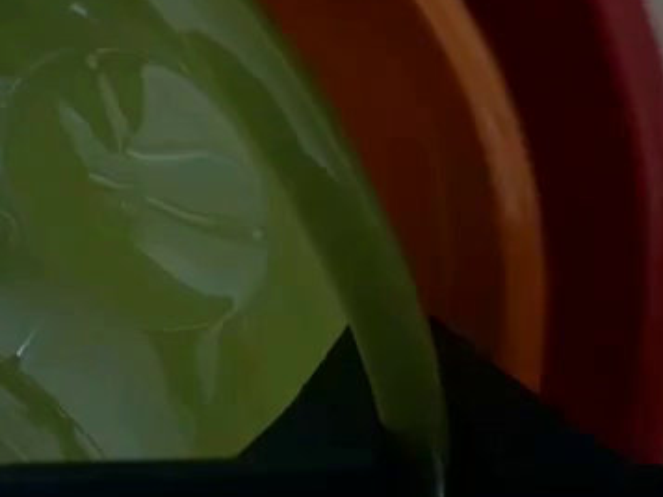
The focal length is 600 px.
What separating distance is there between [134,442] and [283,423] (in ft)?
0.319

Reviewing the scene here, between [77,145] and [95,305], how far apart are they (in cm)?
4.0

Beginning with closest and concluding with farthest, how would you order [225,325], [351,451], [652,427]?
[351,451]
[652,427]
[225,325]

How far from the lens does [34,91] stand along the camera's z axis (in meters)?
0.153

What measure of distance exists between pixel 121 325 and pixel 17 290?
0.098 ft

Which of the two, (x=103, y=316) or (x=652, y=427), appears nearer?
(x=652, y=427)

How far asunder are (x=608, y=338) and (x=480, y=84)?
2.31 inches

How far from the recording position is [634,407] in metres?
0.102

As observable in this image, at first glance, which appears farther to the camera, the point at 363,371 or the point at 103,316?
the point at 103,316

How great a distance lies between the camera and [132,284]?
0.151 m

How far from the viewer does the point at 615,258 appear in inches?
4.23

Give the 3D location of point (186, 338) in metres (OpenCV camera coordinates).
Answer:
(-0.035, 0.022, 0.148)

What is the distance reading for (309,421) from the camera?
0.066 meters

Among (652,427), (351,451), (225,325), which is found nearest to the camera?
(351,451)

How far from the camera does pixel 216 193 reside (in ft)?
0.481

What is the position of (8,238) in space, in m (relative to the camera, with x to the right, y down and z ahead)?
(-0.082, -0.003, 0.157)

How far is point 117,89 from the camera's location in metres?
0.149

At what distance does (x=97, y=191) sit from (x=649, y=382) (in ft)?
0.423

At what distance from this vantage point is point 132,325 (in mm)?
151

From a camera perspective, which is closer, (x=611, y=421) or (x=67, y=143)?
(x=611, y=421)

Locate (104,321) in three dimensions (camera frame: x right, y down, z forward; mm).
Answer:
(-56, 18, 153)

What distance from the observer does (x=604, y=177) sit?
0.109 meters
